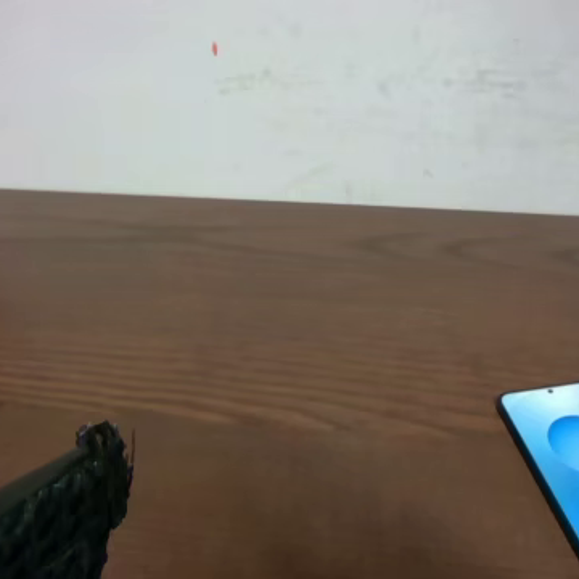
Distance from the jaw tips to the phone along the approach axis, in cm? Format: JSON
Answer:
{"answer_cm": 18.4}
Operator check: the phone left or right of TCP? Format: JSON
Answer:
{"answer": "right"}
